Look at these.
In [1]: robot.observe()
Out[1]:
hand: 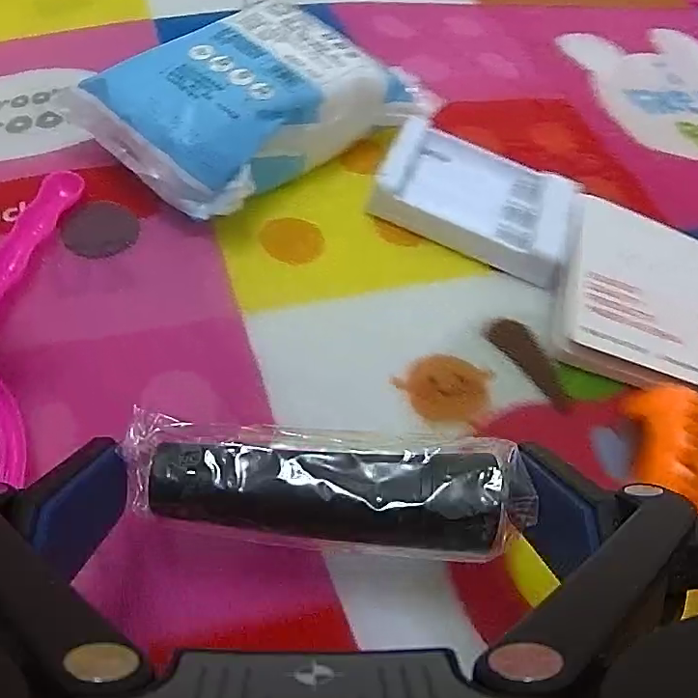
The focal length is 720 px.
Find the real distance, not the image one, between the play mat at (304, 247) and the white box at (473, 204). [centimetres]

6.8 centimeters.

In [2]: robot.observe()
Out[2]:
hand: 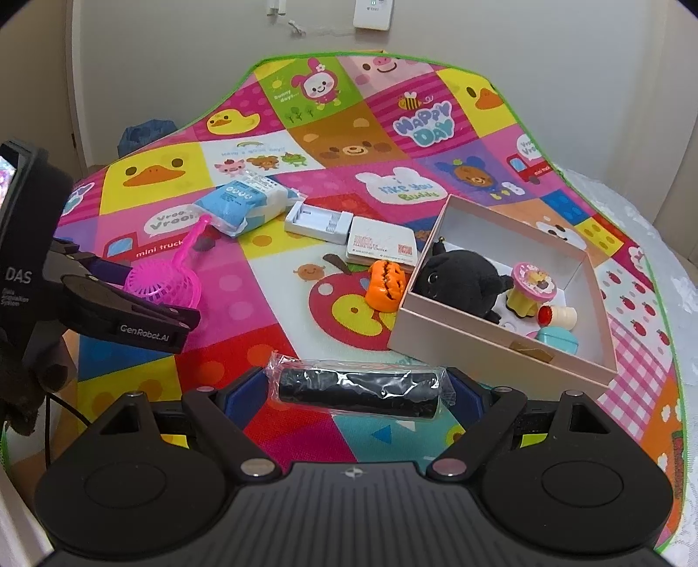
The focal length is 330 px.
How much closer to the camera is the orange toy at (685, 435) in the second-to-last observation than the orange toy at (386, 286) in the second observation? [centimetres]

11.2 centimeters.

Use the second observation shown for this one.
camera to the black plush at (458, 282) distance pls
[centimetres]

25.3 centimeters.

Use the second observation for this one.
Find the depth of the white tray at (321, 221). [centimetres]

39.6 centimeters.

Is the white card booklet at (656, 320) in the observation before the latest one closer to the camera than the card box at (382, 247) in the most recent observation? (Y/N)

Y.

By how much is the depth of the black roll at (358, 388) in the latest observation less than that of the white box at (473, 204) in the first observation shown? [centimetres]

15.1 centimeters.

